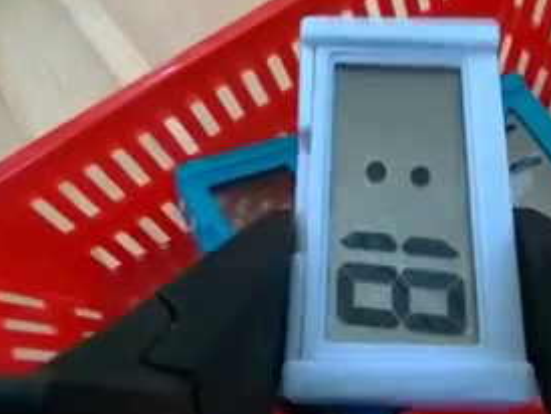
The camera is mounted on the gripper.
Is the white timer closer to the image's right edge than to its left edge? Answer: yes
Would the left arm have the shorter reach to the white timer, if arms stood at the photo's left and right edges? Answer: no
